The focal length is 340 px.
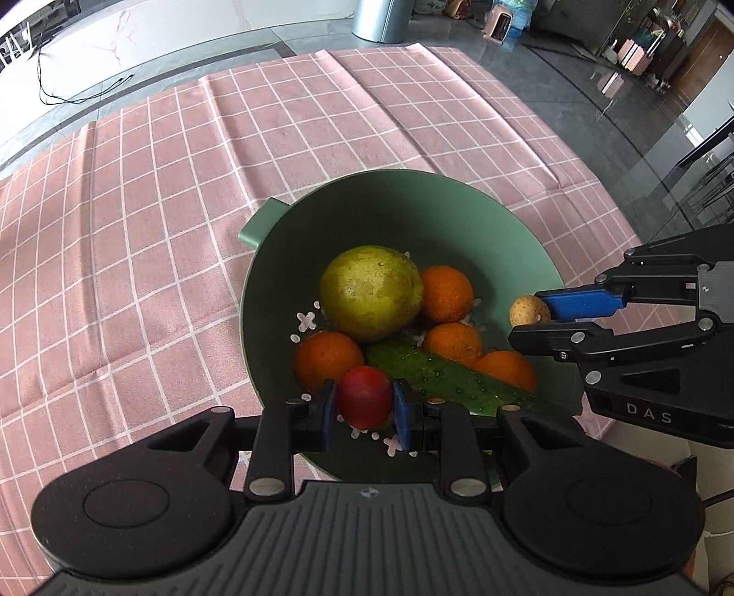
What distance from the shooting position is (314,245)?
0.682 ft

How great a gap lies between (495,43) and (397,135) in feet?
6.202

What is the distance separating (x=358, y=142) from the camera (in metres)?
0.321

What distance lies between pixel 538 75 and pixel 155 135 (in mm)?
1906

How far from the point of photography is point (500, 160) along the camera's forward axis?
35.3 cm

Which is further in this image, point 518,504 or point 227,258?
point 227,258

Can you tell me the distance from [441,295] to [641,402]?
14.8 cm

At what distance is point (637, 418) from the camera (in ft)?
0.301

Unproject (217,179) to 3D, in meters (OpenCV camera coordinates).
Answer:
(-0.139, -0.117, 0.277)

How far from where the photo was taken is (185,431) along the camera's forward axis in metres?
0.080

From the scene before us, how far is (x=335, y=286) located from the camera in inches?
7.81

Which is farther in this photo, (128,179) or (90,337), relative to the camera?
(128,179)

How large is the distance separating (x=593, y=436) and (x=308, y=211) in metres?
0.301

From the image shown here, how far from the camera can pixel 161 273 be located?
0.770 feet

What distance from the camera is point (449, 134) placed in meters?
0.354

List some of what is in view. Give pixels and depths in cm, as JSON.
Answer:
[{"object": "red fruit", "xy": [364, 396], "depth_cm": 13.8}, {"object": "green bowl", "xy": [504, 215], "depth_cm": 21.3}]

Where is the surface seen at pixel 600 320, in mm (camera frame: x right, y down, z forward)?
(238, 15, 294)

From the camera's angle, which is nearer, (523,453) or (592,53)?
(523,453)
